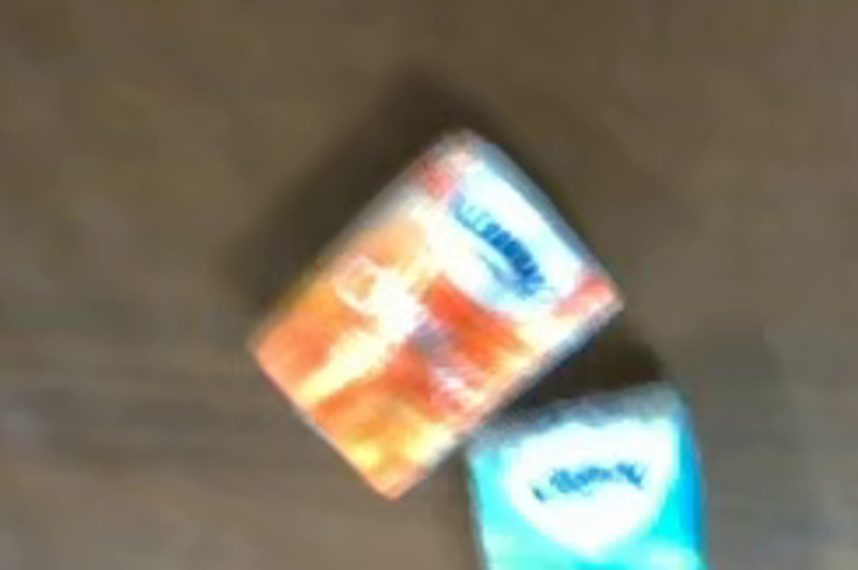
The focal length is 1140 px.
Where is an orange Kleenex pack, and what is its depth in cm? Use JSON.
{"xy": [457, 288], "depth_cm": 27.0}
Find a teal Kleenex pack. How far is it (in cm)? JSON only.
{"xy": [583, 470], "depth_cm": 26.6}
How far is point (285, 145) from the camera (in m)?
0.292
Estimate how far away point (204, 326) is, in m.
0.297
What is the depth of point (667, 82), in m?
0.287
